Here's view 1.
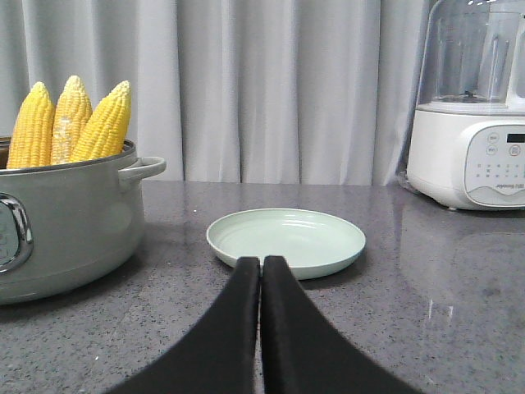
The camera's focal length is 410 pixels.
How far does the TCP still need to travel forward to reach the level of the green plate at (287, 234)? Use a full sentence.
Along the tool axis, the green plate at (287, 234) sits beyond the tool tip by 39.5 centimeters.
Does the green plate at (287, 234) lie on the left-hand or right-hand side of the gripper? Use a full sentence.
Relative to the end effector, the green plate at (287, 234) falls on the right.
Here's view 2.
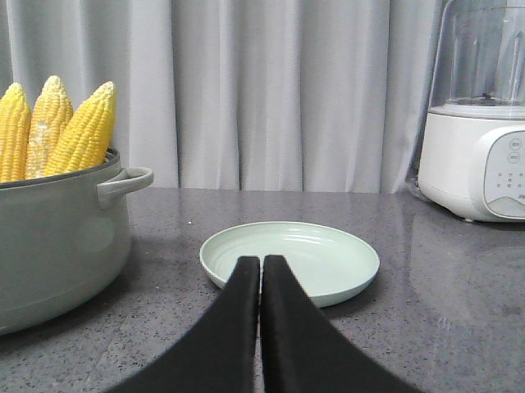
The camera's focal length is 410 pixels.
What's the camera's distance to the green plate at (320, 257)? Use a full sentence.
Measured from the camera, the green plate at (320, 257) is 48.8 centimeters away.
